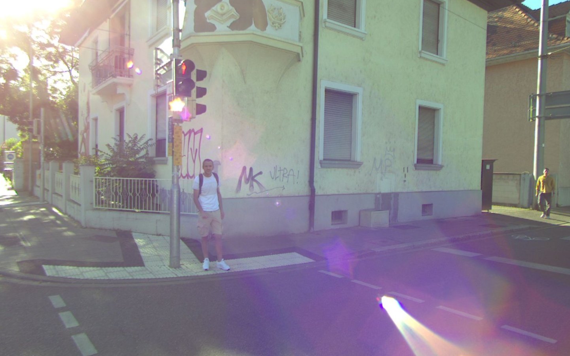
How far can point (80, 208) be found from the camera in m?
9.57

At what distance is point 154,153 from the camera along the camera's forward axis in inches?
436

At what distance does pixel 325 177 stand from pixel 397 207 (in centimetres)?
300

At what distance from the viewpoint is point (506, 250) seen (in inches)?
336

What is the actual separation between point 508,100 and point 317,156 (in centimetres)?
1643

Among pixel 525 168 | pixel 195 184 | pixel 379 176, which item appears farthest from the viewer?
pixel 525 168

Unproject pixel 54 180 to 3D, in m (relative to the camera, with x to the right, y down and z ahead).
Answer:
(-8.24, 0.09, 13.45)

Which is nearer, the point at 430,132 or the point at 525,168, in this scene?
the point at 430,132

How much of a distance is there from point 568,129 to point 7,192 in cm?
2825

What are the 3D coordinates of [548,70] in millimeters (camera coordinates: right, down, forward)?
(10854, -4283, 17193)

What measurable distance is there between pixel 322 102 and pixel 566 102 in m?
16.0

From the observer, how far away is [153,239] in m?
7.74

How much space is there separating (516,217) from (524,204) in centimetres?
456

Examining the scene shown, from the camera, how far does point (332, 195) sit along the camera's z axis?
32.7 ft

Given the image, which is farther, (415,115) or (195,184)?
(415,115)

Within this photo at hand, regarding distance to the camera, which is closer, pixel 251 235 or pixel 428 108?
pixel 251 235

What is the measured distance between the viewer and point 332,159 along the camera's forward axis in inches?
389

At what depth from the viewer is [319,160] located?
9715 mm

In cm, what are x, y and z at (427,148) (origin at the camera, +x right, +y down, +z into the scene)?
(451, -90, 1293)

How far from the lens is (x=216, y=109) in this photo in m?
8.17

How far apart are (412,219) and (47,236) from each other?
9.64 m

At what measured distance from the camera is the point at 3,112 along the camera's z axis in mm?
20546

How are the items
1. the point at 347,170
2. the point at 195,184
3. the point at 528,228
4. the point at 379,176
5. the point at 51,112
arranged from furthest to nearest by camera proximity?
the point at 51,112 → the point at 528,228 → the point at 379,176 → the point at 347,170 → the point at 195,184
